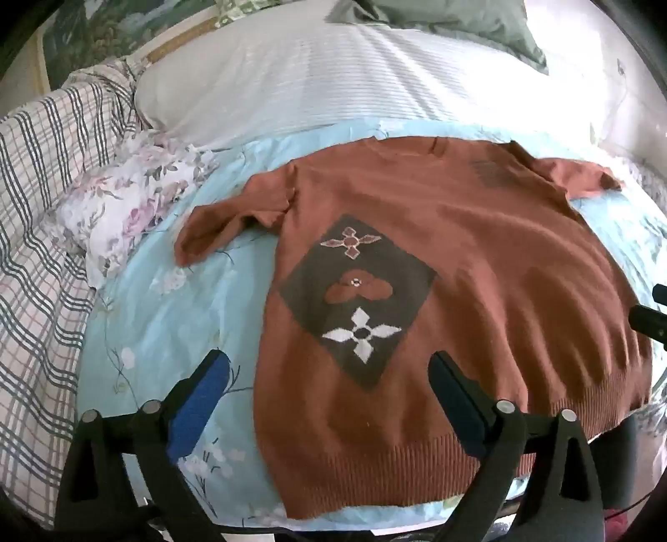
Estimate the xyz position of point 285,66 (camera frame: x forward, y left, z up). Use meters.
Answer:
(0.464, 0.109, 0.532)

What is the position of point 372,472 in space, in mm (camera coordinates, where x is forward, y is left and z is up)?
(142, -30, -134)

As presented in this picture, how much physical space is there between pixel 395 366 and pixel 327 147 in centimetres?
47.4

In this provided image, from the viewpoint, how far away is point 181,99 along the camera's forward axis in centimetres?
52.8

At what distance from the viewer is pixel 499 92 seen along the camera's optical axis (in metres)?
0.430

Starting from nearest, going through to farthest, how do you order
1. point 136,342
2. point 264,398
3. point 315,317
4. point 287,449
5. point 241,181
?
point 287,449
point 264,398
point 315,317
point 136,342
point 241,181

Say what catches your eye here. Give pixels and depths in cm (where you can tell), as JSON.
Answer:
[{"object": "rust-orange knit sweater", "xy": [479, 267], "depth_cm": 24.8}, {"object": "plaid blanket", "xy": [42, 208]}, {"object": "floral cloth", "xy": [124, 208], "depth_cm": 45.6}, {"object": "green cloth", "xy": [458, 25]}, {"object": "light blue floral sheet", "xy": [166, 316], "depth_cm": 32.9}]

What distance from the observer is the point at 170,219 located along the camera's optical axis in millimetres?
530

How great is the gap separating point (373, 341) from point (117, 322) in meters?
0.462

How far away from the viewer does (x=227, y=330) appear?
281 millimetres

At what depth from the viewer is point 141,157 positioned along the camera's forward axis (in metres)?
0.542

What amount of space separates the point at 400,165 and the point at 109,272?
2.223 ft

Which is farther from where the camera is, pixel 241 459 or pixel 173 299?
pixel 173 299

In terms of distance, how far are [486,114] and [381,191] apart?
0.458m

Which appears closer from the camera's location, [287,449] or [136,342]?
[287,449]

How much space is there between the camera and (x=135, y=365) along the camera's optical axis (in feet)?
0.902

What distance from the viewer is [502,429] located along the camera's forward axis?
0.053 meters

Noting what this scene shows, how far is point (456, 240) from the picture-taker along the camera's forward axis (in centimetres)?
28.5
